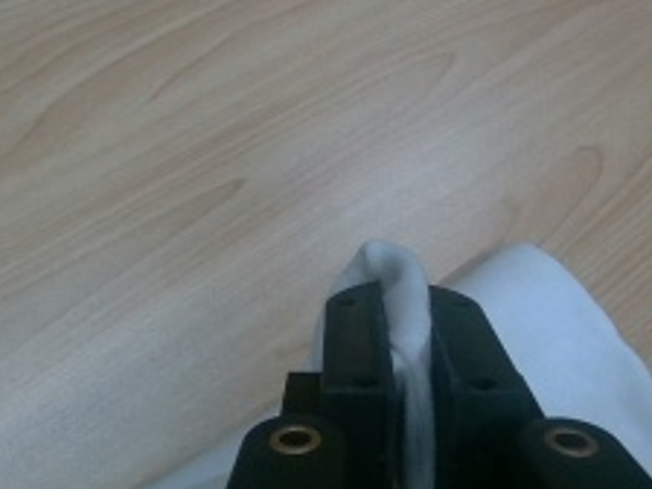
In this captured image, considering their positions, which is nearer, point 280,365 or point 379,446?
point 379,446

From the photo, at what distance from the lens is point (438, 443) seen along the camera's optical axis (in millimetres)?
79

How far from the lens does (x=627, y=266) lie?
0.215 meters

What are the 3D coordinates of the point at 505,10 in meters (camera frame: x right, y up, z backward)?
(0.073, 0.095, -0.262)

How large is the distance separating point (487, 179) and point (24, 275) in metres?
0.158

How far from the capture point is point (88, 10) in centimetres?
24.7

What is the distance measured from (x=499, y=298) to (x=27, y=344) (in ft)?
0.470

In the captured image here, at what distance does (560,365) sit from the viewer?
18.5cm

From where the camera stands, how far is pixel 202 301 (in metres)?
0.200

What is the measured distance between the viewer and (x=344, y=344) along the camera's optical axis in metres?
0.087

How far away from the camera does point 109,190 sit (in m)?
0.215

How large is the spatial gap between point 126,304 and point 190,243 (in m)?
0.028

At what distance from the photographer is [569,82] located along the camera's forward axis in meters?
0.248

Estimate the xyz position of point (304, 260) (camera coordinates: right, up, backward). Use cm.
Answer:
(-0.7, -0.6, -20.8)

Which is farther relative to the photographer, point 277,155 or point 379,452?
point 277,155

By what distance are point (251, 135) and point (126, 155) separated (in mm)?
44

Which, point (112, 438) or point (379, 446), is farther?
point (112, 438)

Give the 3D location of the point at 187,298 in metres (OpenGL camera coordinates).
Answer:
(-0.044, -0.017, -0.200)

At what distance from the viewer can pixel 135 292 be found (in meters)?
0.200

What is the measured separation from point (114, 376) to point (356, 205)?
0.314ft

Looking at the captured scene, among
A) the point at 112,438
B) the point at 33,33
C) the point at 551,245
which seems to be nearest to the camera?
the point at 112,438

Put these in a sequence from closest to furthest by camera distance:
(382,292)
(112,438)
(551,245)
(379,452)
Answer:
(379,452)
(382,292)
(112,438)
(551,245)
